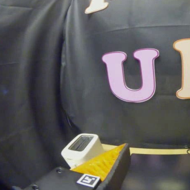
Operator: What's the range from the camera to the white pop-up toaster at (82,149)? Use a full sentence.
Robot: As far as I can tell, the white pop-up toaster at (82,149) is 0.574 m from the camera.
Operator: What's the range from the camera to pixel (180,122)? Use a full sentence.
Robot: As far as I can tell, pixel (180,122) is 0.565 m from the camera.
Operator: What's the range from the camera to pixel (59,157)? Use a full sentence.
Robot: As far as I can tell, pixel (59,157) is 0.976 m from the camera.
